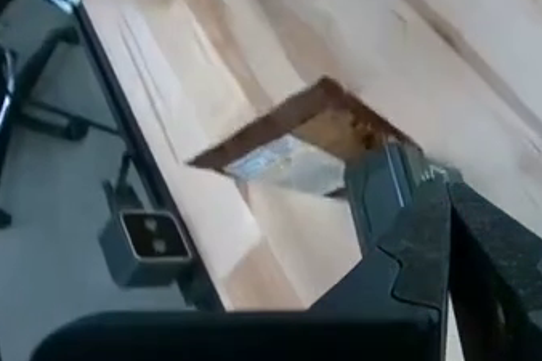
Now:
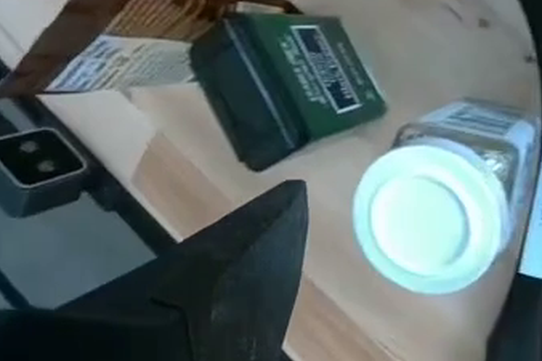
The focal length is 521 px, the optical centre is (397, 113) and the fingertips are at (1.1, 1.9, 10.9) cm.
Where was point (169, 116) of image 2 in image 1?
[278, 227]
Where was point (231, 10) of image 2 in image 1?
[384, 140]
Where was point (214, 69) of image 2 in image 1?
[365, 184]
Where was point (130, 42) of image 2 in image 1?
[302, 146]
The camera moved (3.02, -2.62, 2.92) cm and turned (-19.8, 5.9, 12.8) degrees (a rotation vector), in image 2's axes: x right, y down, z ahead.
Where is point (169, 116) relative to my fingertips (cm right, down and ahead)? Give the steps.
In image 1: (278, 227)
Lens distortion: small
Without the rotation = (278, 227) rotated by (19.8, -5.9, -12.8) degrees = (232, 76)
Parallax in x = 232 - 169 = 63 px
Pixels from centre = 232 - 397 = -165 px
Depth = (focal length * move right - pixels from centre * move ahead) / parallax = (521 * 3.02 - (-165) * 2.92) / 63 = (1573.42 - (-481.8)) / 63 = 2055.22 / 63 = 32.6 cm
Right of the camera: about -14.4 cm
Down from the camera: about 0.2 cm
From the fingertips = (right, down, depth) - fingertips = (-14.4, 0.2, 32.6) - (1.1, 1.9, 10.9) = (-15.5, -1.7, 21.7) cm
Would closing now pinch that exact spot? no
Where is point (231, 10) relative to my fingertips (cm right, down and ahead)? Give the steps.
In image 1: (384, 140)
Lens distortion: small
Without the rotation = (384, 140) rotated by (19.8, -5.9, -12.8) degrees = (314, -35)
Parallax in x = 314 - 231 = 83 px
Pixels from centre = 314 - 397 = -83 px
Depth = (focal length * move right - pixels from centre * move ahead) / parallax = (521 * 3.02 - (-83) * 2.92) / 83 = (1573.42 - (-242.36)) / 83 = 1815.78 / 83 = 21.9 cm
Right of the camera = (x - centre x) * depth / focal length = (231 - 397) * 21.9 / 521 = -7.0 cm
Down from the camera = (y - centre y) * depth / focal length = (10 - 113) * 21.9 / 521 = -4.3 cm
From the fingertips = (right, down, depth) - fingertips = (-7.0, -4.3, 21.9) - (1.1, 1.9, 10.9) = (-8.1, -6.2, 11.0) cm
Would closing now pinch that exact spot? no
